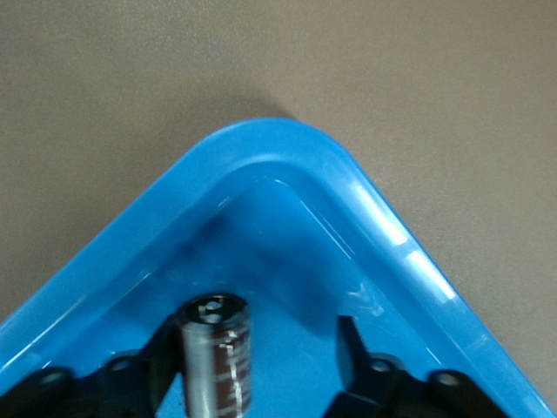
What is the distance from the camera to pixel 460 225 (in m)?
0.15

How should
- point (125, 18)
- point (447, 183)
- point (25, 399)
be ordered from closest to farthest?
1. point (25, 399)
2. point (125, 18)
3. point (447, 183)

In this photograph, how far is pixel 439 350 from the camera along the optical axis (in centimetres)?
15.4

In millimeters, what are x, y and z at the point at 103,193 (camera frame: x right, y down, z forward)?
(-74, -8, 138)

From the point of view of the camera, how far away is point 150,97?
0.426 ft

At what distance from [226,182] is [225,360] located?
0.07 metres

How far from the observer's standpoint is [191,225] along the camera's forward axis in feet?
0.45

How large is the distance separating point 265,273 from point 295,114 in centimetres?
6.9

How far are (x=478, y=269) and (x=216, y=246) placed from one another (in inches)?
4.71

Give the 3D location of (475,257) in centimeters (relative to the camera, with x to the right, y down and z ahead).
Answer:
(8.9, 2.0, 15.3)

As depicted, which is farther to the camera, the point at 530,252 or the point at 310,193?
the point at 530,252

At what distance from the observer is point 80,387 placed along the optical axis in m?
0.11

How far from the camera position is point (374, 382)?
4.02 inches

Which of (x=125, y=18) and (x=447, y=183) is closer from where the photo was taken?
(x=125, y=18)

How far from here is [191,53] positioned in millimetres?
126

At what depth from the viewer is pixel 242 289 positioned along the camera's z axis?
5.89 inches
